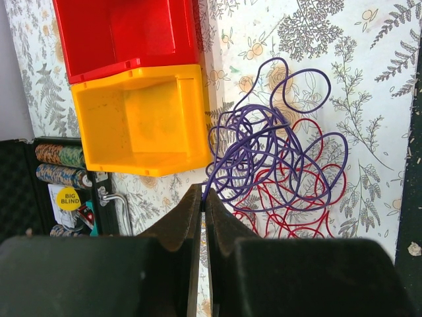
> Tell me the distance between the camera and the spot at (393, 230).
249 millimetres.
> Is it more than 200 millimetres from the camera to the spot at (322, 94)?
Yes.
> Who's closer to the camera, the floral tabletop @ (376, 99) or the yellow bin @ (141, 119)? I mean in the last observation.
The floral tabletop.
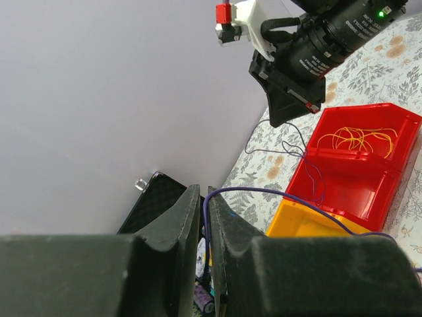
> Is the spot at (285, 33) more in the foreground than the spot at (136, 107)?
Yes.
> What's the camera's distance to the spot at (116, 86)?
664 millimetres.
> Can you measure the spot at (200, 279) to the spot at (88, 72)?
600 millimetres.
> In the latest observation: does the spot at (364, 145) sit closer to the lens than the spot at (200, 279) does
Yes.
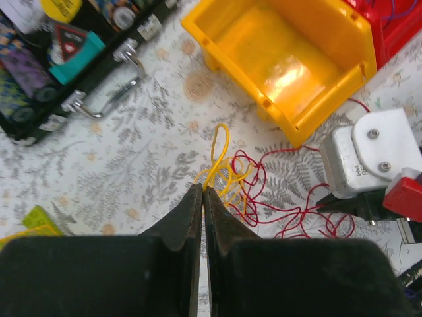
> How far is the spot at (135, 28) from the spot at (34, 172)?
253 millimetres.
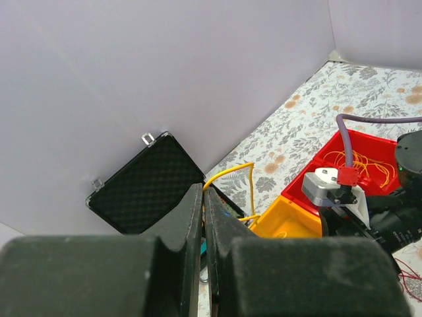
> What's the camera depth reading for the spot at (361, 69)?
875 millimetres.
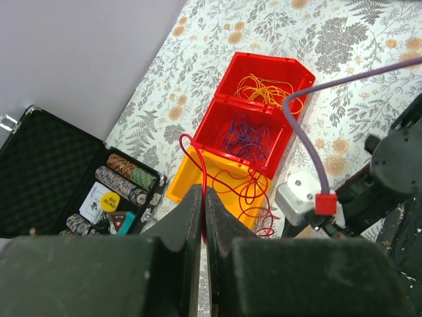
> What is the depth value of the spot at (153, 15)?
749 millimetres.
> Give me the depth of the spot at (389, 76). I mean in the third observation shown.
304 millimetres.
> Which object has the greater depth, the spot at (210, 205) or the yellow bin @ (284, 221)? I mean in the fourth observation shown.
The yellow bin @ (284, 221).
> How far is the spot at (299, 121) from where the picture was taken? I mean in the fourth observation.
854 millimetres.
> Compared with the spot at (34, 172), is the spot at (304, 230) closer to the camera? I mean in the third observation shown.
Yes.
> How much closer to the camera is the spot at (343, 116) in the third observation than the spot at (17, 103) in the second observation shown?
254 millimetres.
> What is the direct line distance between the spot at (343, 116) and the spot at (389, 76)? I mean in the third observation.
69 millimetres.
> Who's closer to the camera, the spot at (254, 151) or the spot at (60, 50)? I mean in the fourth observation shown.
The spot at (60, 50).
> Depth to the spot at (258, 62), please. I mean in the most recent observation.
568 millimetres.
